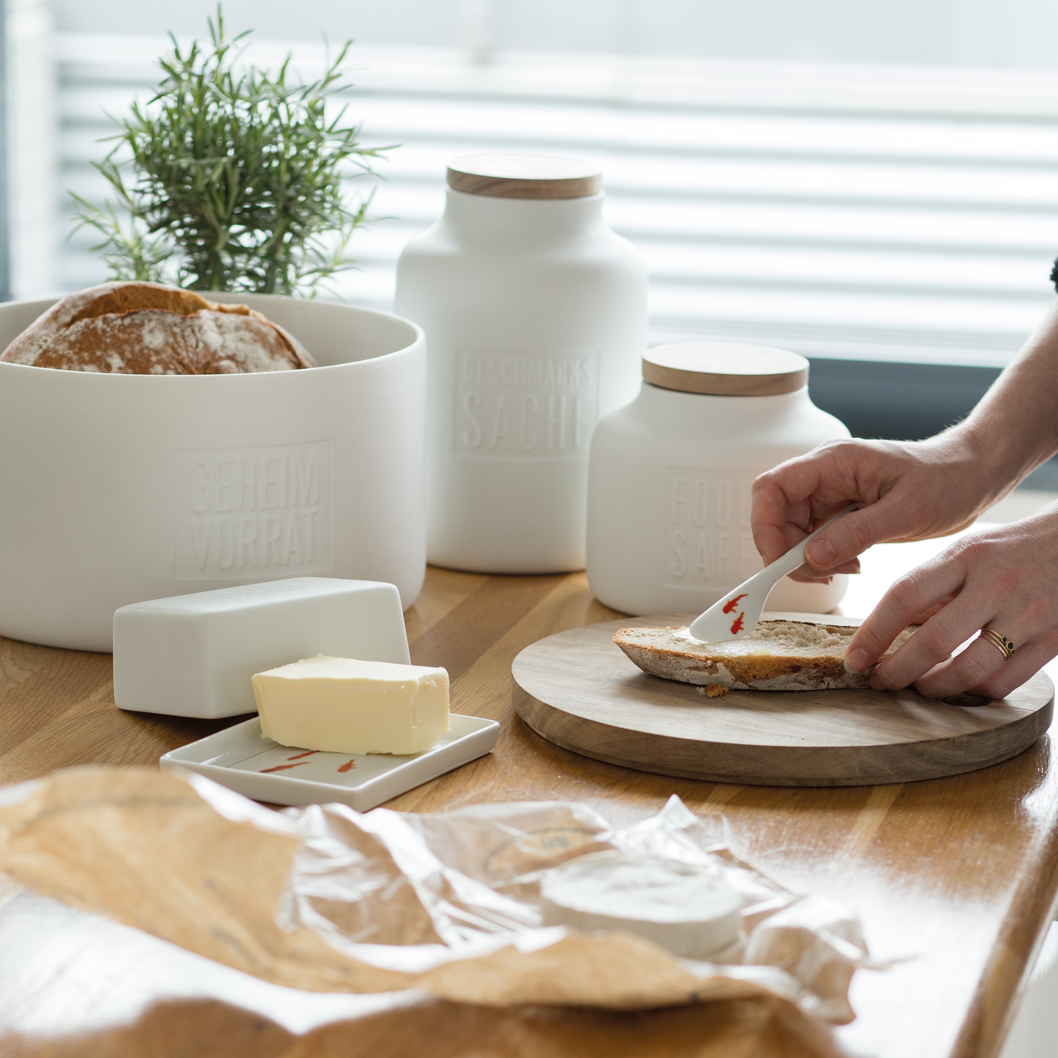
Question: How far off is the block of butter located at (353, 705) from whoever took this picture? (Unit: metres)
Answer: 0.985 metres

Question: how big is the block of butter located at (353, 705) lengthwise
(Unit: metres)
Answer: 0.090 metres

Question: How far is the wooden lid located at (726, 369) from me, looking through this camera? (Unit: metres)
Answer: 1.203 metres

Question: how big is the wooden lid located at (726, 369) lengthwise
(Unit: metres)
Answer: 0.092 metres

